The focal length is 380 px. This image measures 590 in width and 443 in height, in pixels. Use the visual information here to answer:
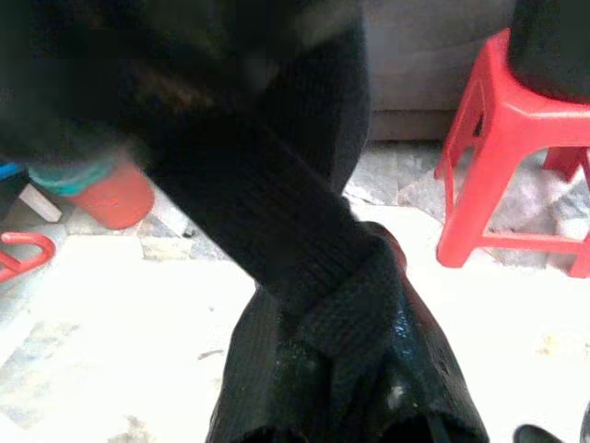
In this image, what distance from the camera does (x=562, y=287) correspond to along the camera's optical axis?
84.6cm

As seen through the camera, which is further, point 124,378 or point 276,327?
point 124,378

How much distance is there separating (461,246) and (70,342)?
98.6 cm

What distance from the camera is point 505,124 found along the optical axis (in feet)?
2.126

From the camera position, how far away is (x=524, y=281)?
0.869 metres

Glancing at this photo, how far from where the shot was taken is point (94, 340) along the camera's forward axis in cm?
94.7

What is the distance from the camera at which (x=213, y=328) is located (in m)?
0.914

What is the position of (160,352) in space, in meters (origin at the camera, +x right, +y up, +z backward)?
(-0.326, -0.306, -0.901)

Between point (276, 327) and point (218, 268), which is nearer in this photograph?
point (276, 327)

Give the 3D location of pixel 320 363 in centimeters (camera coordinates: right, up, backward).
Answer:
(0.4, -2.2, -6.0)

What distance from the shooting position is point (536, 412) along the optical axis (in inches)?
27.94

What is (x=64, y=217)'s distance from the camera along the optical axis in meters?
1.233

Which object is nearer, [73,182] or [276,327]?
[276,327]

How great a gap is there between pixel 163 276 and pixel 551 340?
0.938m

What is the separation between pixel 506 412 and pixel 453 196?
48.7cm

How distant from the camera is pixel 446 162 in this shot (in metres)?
0.982

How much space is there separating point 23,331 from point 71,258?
227 mm
